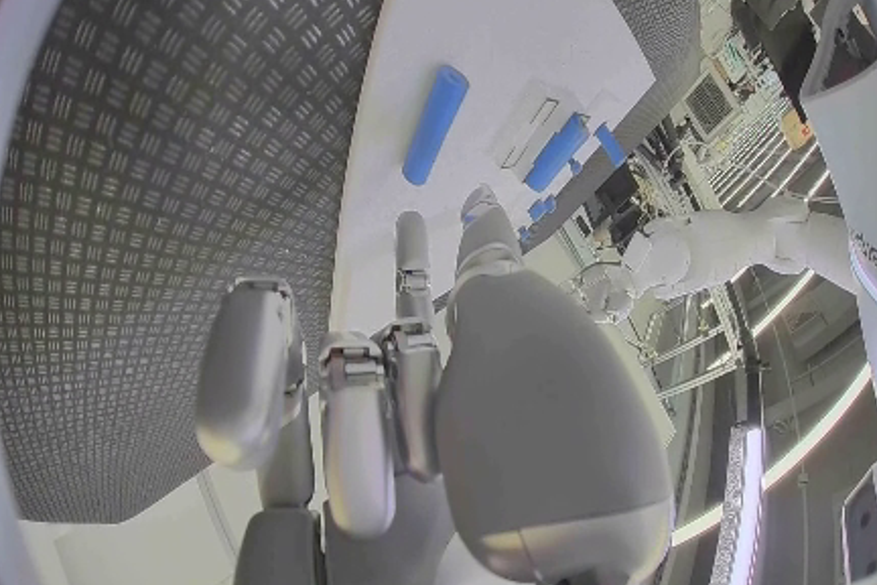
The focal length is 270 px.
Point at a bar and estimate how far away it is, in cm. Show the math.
Position in the image: (435, 124)
Edges: (412, 184), (455, 70)
Size in the image = √((455 - 412)² + (184 - 70)²) = 122 px
Actual size ≈ 4.9 cm
Distance from the camera = focal length · actual size / size in the image = 270 · 4.9 / 122 = 10.8 cm
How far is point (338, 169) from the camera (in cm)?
11.7
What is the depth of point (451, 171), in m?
0.175
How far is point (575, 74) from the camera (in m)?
0.162
